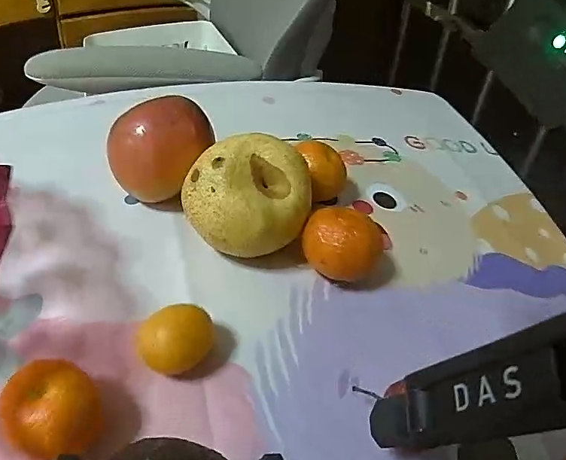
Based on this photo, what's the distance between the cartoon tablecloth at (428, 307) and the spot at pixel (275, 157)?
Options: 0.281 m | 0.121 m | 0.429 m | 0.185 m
0.121 m
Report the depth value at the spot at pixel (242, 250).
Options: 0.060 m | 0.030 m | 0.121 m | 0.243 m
0.243 m
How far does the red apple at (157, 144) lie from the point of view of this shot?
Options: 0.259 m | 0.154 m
0.259 m
